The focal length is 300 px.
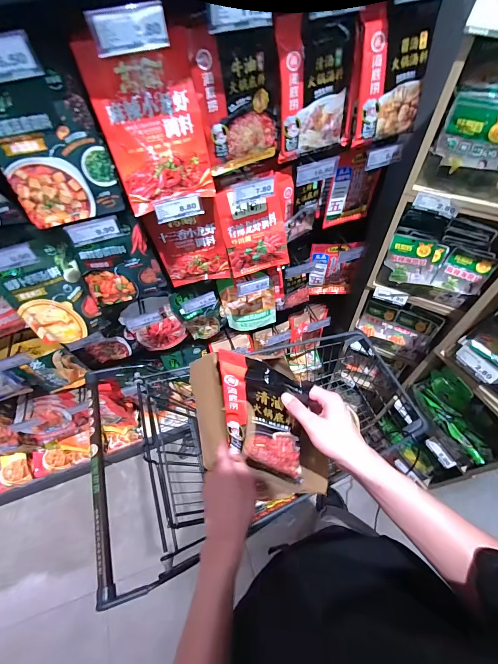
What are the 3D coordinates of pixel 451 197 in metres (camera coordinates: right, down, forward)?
(0.415, -0.276, 0.619)

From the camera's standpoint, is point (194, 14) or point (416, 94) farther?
point (416, 94)

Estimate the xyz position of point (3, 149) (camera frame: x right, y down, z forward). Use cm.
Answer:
(-39.8, -29.5, 48.8)

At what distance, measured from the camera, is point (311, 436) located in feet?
1.354

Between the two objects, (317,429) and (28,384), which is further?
(28,384)

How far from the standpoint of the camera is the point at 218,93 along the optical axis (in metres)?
0.540

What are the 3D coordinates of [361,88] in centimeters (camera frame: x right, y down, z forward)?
(22.1, -47.9, 59.4)

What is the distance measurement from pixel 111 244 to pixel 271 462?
1.953 feet

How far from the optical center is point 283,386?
0.450 m

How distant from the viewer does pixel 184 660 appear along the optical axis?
0.331 metres

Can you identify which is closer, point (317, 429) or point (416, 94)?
point (317, 429)

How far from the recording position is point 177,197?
2.070ft

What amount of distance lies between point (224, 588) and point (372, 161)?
83.9cm

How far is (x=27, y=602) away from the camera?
1292mm

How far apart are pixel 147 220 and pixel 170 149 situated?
0.192 m

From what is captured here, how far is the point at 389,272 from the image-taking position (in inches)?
32.55

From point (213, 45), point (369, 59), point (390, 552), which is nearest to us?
point (390, 552)

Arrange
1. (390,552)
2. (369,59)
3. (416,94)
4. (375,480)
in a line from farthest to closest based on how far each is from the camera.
(416,94)
(369,59)
(390,552)
(375,480)

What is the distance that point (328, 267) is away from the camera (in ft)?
3.539

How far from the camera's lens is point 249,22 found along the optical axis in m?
0.449

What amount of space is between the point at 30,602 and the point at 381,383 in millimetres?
1722

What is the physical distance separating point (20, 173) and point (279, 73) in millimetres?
494

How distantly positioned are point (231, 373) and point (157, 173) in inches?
16.42
